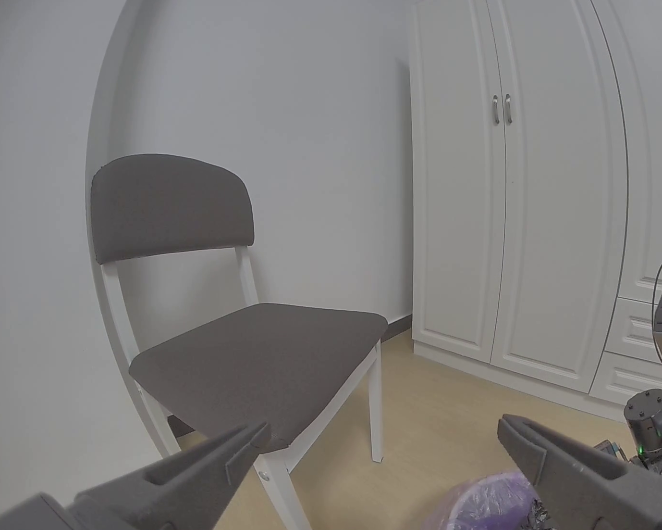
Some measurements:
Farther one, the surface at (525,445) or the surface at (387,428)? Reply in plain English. It would be the surface at (387,428).
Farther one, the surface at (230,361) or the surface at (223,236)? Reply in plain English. It would be the surface at (223,236).
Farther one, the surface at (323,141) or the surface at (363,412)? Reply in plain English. It would be the surface at (323,141).
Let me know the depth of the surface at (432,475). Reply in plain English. Maybe 46.5 centimetres.
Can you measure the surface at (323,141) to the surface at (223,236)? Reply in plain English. roughly 60.8 centimetres
